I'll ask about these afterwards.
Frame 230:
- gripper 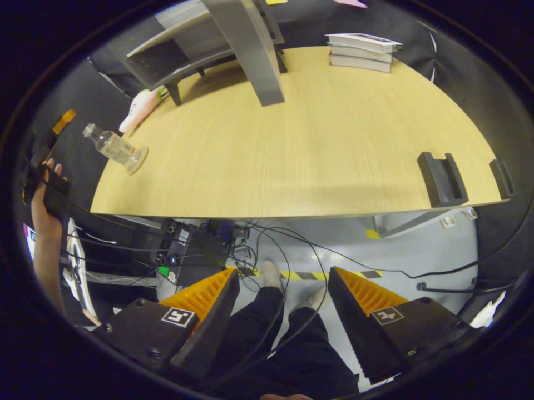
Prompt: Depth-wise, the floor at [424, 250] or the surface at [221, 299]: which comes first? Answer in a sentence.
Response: Weighing the floor at [424, 250] against the surface at [221, 299] for camera distance, the nearer is the surface at [221, 299].

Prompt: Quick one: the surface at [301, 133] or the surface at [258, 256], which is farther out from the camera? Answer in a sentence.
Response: Of the two, the surface at [258, 256] and the surface at [301, 133], the farther is the surface at [258, 256].

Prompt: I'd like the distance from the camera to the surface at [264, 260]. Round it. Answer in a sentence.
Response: The camera is separated from the surface at [264, 260] by 100 cm.

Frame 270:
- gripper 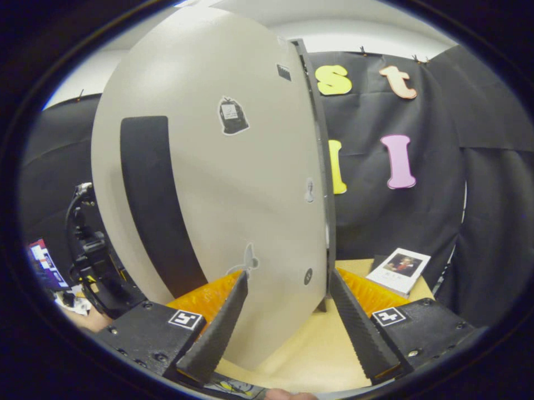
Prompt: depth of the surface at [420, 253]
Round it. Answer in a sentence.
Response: In this image, the depth of the surface at [420, 253] is roughly 69 cm.

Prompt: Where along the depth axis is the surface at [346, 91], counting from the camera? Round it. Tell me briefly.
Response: The depth at the surface at [346, 91] is 67 cm.

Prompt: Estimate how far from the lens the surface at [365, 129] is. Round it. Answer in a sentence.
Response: Measured from the camera, the surface at [365, 129] is 69 cm away.

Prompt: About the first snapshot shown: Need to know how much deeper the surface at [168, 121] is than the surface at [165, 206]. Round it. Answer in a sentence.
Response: Relative to the camera, the surface at [168, 121] is deeper than the surface at [165, 206] by 13 cm.

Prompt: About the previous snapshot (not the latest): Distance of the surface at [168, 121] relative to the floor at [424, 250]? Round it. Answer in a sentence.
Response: The actual distance between the floor at [424, 250] and the surface at [168, 121] is close to 131 cm.

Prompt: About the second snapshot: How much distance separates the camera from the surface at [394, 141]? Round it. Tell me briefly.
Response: The depth at the surface at [394, 141] is 64 cm.

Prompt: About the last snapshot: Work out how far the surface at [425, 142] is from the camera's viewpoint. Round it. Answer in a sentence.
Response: The surface at [425, 142] lies at roughly 57 cm from the camera.

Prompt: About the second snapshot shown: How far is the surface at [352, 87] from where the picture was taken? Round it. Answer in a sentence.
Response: The estimated depth of the surface at [352, 87] from the camera is 65 cm.

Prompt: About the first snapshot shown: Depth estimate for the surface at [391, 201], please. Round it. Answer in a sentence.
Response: Along the camera's viewing axis, the surface at [391, 201] is 16 cm out.

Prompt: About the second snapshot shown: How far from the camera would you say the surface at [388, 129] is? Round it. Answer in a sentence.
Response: The surface at [388, 129] lies at roughly 64 cm from the camera.

